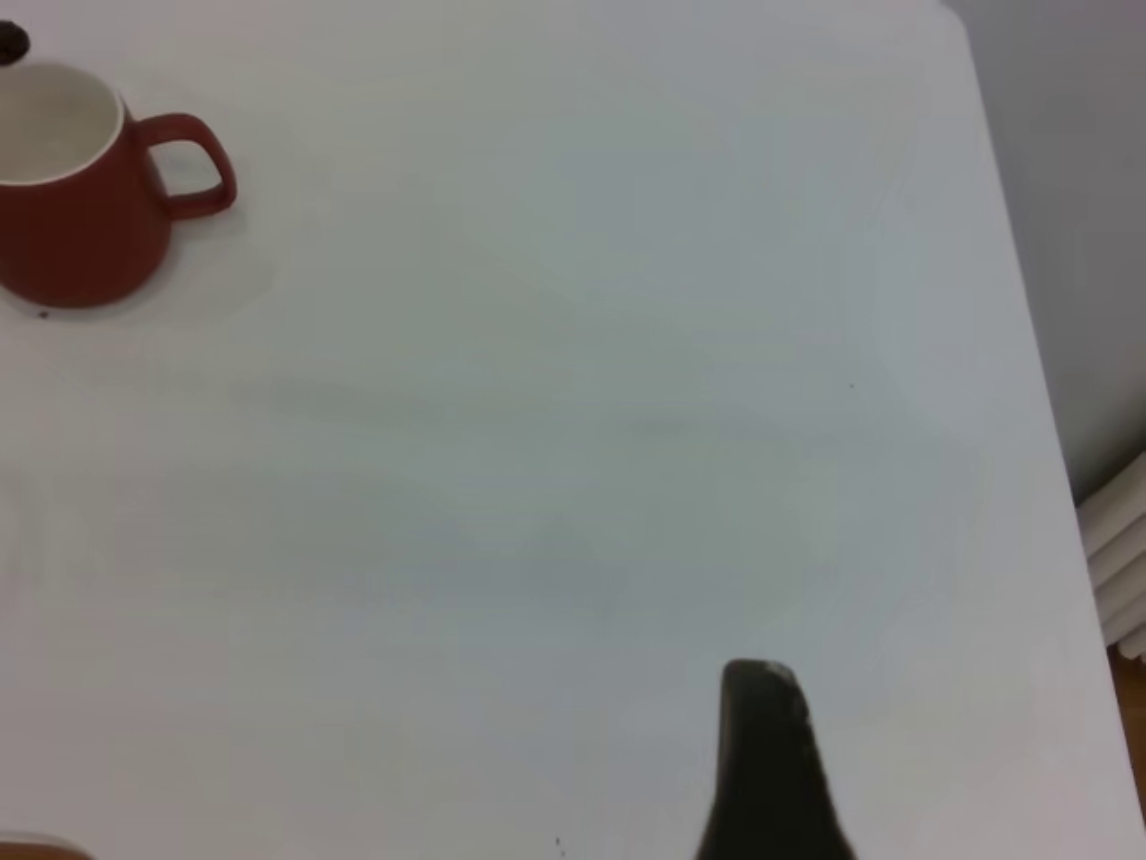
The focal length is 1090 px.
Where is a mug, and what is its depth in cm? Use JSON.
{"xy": [81, 190], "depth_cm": 47.6}
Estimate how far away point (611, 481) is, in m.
0.524
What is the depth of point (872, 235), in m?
0.618
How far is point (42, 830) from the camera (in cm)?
42.3
